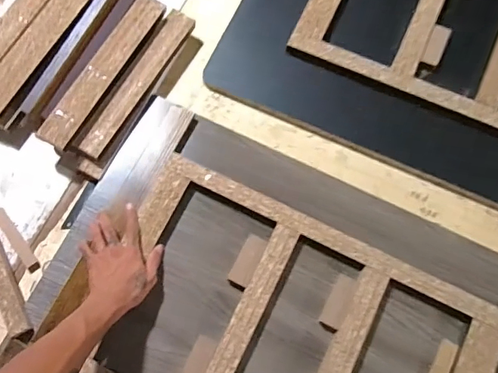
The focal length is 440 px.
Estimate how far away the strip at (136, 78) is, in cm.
76.2
